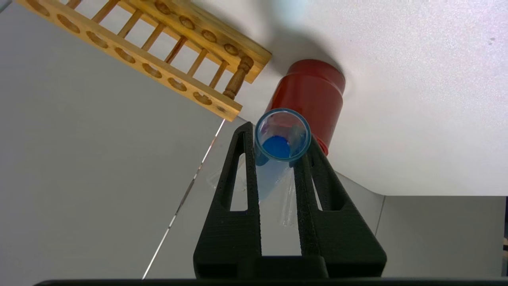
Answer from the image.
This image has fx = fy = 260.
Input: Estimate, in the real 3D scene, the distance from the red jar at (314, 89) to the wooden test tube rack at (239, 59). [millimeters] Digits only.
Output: 106
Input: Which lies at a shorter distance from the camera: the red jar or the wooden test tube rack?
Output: red jar
